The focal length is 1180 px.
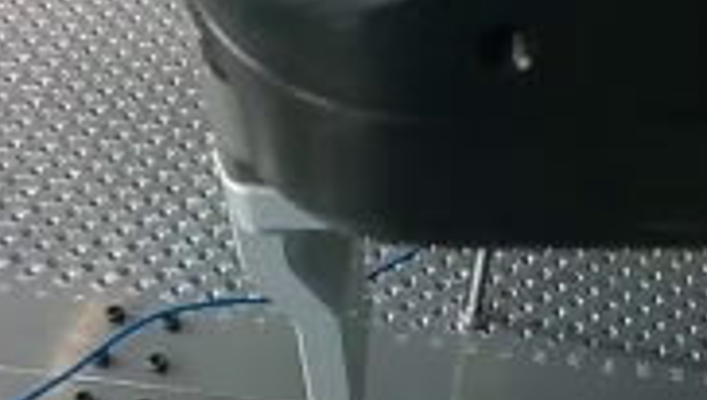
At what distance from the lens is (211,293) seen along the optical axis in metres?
0.683

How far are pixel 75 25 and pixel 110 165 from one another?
14.3cm

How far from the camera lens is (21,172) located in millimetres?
745

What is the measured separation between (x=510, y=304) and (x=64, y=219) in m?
0.267

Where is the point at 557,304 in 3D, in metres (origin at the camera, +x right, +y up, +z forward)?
(0.120, -0.061, 0.689)

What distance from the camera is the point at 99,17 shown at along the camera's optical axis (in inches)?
33.83

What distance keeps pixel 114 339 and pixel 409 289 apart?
168mm

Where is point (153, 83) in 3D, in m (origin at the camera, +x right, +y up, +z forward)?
(-0.130, 0.075, 0.813)

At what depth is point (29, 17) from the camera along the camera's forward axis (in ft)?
2.802

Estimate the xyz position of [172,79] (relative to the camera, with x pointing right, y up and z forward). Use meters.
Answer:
(-0.119, 0.078, 0.818)

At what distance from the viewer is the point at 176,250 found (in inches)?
27.77

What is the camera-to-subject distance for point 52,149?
2.499 ft

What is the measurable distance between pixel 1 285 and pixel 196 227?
0.113 meters

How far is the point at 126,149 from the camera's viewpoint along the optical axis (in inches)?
30.13

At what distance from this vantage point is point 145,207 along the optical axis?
0.731 m

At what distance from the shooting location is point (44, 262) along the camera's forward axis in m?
0.693

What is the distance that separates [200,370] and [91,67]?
267mm
